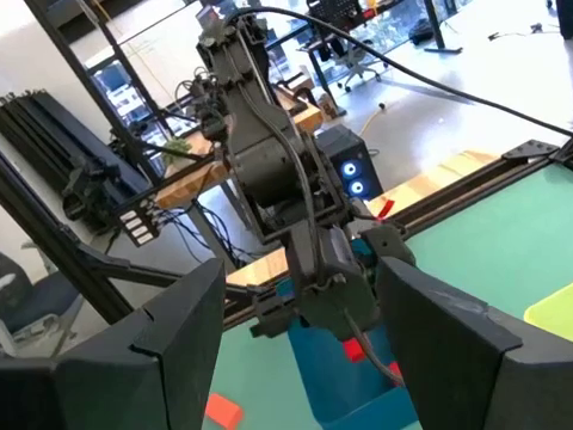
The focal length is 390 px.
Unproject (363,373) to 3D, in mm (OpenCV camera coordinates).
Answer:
(93, 193, 478)

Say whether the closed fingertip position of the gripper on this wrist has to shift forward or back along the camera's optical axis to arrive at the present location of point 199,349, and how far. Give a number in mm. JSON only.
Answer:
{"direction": "back", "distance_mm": 30}

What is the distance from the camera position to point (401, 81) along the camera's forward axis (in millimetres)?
4398

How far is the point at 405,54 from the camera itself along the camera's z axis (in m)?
4.816

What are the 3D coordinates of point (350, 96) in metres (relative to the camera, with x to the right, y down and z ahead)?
(0.754, -1.413, 4.653)

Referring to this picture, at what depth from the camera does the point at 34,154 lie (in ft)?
11.081

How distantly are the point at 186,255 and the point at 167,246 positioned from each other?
0.369ft

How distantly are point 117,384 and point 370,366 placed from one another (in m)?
0.481

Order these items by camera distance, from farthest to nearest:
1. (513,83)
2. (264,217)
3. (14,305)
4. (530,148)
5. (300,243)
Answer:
(513,83), (14,305), (530,148), (264,217), (300,243)

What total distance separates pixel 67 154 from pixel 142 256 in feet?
6.137

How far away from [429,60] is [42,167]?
421.4cm

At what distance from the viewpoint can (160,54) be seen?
427.7 cm

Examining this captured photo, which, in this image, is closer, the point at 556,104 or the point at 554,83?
the point at 556,104

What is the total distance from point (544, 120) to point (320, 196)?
2641 mm

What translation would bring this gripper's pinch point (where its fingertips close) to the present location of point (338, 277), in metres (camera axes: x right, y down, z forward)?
(0.030, 0.027, 0.174)

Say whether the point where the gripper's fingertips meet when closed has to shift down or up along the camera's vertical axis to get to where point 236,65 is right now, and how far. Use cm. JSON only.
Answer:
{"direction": "up", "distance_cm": 16.5}

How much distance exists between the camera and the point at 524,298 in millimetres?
462

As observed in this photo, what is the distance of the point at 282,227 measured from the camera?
0.327 metres

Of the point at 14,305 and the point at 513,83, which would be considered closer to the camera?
the point at 14,305

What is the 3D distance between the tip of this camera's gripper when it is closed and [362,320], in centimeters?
21.9

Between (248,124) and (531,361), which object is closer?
(531,361)

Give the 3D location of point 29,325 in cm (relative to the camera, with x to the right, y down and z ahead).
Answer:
(-138.6, 59.4, 203.1)

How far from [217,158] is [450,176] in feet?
3.748

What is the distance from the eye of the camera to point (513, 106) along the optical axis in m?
2.729

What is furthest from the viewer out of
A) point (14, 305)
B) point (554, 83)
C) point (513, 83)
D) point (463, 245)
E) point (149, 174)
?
point (513, 83)

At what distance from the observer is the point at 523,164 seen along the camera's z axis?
658 millimetres

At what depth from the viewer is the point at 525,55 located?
3.346 metres
